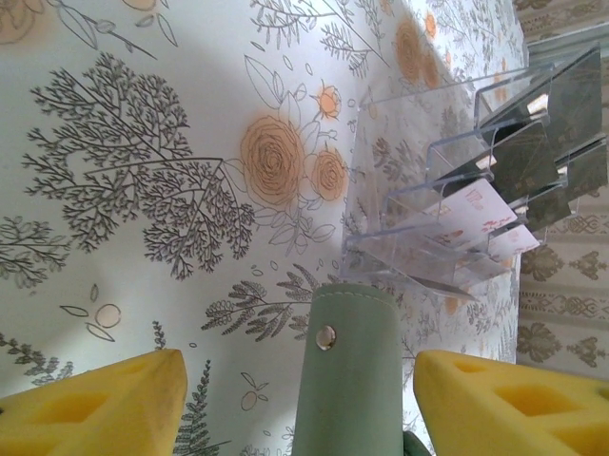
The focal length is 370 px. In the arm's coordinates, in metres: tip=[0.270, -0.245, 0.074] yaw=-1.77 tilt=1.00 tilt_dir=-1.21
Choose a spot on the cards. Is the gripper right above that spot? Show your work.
Cards: pixel (471, 214)
Spot straight below the gripper: (179, 328)
Error right in the image ≈ 0.143 m
Error up in the image ≈ 0.042 m
Image right, in the arm's axes = (cos(yaw), sin(yaw)) = (cos(-1.77), sin(-1.77)) = (-0.198, -0.980)
Image up, in the arm's axes = (-sin(yaw), cos(yaw)) = (0.980, -0.198)
Move = error right · image right + error up · image up = 0.143 · (-0.198, -0.980) + 0.042 · (0.980, -0.198) = (0.013, -0.148) m
New position = tip + move = (0.270, -0.245) + (0.013, -0.148) = (0.283, -0.393) m
Distance to move = √(0.013² + (-0.148)²) = 0.149 m
Lined up (within 0.02 m)? 0.149 ≥ 0.02, so no
